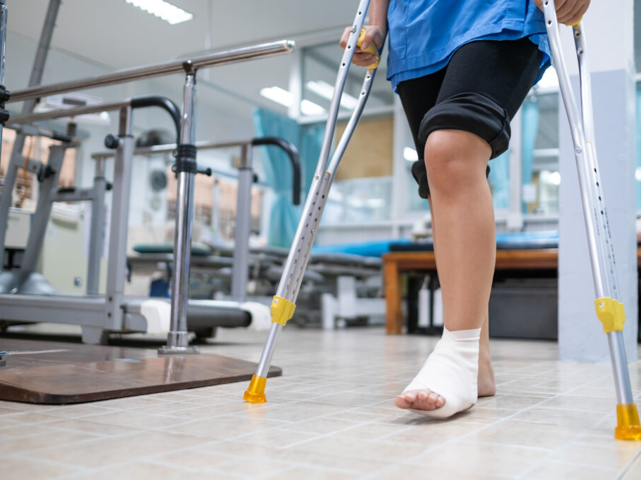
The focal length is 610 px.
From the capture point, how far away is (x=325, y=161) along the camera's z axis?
1.24 meters

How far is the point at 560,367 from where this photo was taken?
2010 millimetres

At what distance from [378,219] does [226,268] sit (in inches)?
108

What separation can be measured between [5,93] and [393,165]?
235 inches

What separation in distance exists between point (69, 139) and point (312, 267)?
2.07 m

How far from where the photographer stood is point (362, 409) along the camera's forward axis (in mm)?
1114

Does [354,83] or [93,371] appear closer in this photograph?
[93,371]

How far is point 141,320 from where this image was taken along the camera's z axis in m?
2.45

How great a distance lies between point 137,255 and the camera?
467cm

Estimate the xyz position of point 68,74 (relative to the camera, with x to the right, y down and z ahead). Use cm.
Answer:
(-112, -74, 273)

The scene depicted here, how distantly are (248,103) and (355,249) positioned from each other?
2.50m

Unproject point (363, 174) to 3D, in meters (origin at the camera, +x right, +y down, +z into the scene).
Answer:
(0.52, -0.79, 7.33)

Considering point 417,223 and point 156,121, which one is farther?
point 156,121

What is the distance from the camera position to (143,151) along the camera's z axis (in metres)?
3.17

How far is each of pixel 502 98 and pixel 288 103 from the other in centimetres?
689

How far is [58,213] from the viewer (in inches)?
171

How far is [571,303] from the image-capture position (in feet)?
7.41

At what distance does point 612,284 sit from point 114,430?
0.78m

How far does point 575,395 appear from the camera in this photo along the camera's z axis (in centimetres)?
135

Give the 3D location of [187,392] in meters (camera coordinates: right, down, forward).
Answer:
(-0.28, 0.33, 1.30)

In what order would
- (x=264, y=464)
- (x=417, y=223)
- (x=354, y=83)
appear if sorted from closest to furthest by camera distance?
(x=264, y=464) < (x=417, y=223) < (x=354, y=83)

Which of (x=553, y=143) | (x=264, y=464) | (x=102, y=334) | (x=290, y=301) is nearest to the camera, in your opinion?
(x=264, y=464)

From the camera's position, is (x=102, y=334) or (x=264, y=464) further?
(x=102, y=334)
